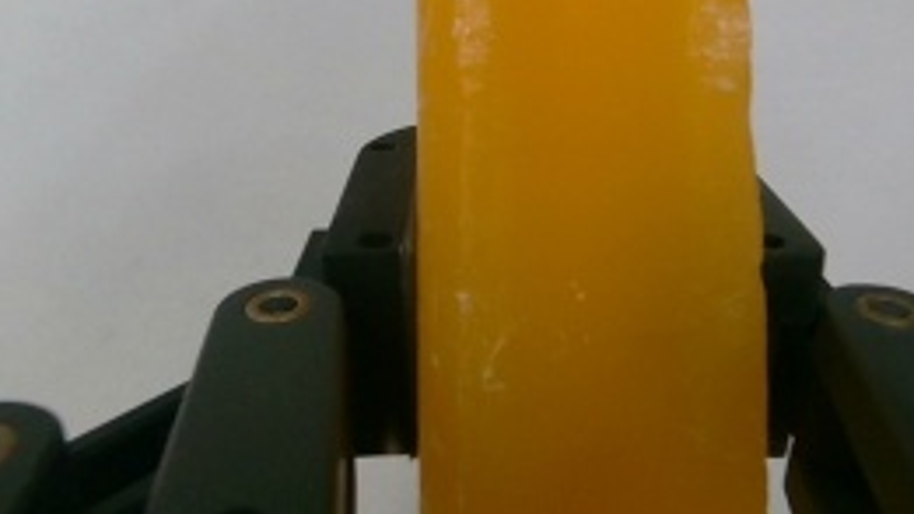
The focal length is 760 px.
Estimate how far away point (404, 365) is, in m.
0.085
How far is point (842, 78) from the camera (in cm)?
21.7
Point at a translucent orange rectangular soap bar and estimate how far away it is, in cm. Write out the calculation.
Position in the image: (590, 236)
Edge pixels: (418, 209), (758, 209)
Size in pixels = 758 − 418 = 340 px
True size ≈ 3.4 cm
Depth = focal length × true size / size in pixels = 760 × 3.4 / 340 = 7.6 cm
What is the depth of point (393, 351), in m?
0.084
